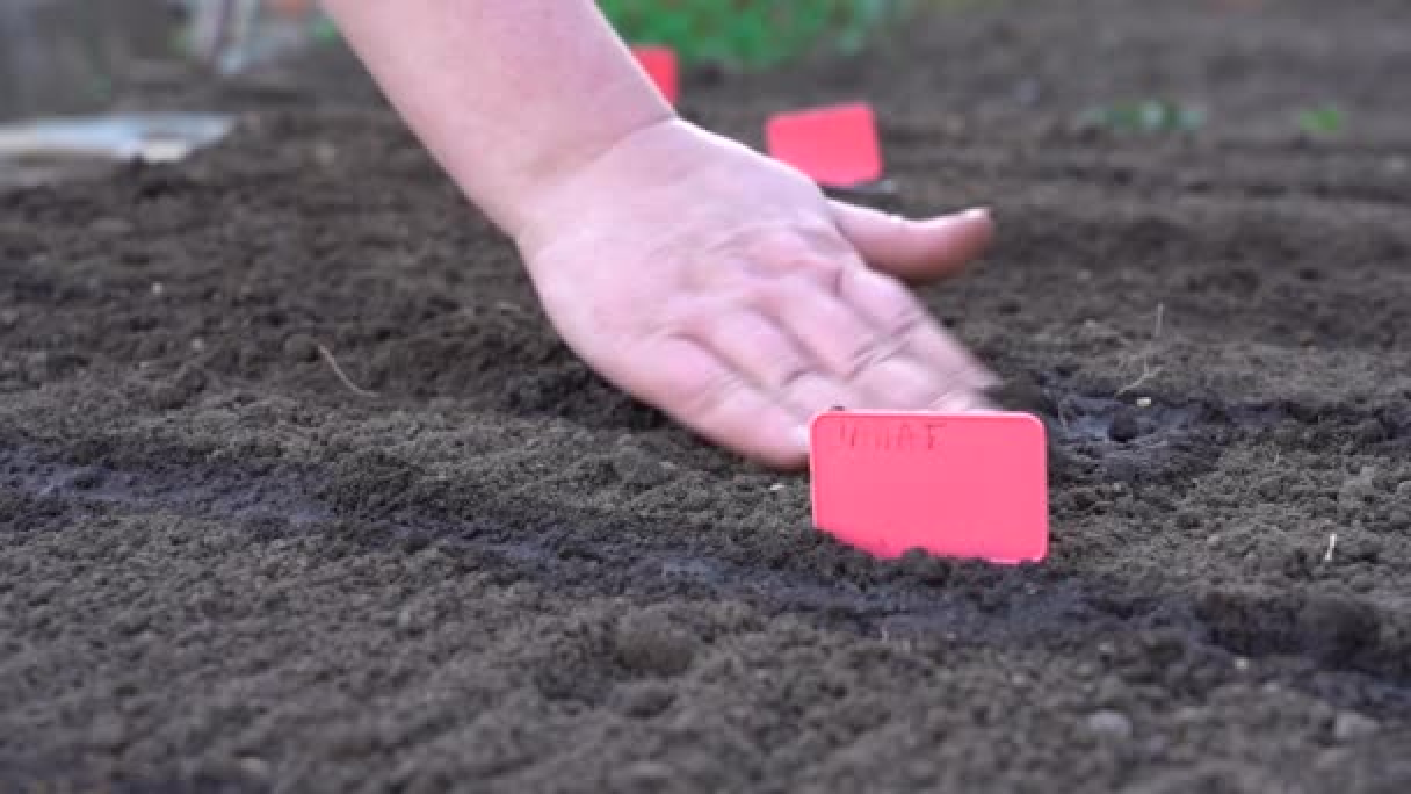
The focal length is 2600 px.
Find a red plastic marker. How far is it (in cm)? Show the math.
Pixel: (934, 484)
Endpoints: (811, 467), (1047, 495)
Apparent size = sqrt((1047 - 811)^2 + (495 - 467)^2) = 238 px
Actual size ≈ 7.5 cm
Depth = focal length * actual size / apparent size = 2600 * 7.5 / 238 = 81.9 cm
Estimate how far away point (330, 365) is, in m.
0.990
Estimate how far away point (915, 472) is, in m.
0.820
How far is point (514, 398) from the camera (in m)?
0.963
